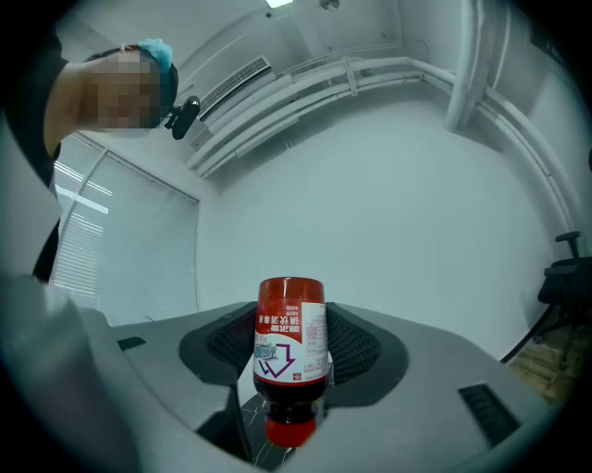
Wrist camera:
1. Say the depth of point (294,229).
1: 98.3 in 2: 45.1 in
2
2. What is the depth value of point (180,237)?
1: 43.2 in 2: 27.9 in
1
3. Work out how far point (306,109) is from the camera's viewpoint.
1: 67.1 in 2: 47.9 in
2
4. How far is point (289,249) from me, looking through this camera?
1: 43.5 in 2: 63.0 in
1
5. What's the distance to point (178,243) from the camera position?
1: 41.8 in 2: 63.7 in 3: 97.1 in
1
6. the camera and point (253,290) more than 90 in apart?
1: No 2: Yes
1
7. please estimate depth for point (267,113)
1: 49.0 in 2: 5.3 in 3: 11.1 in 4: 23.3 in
1
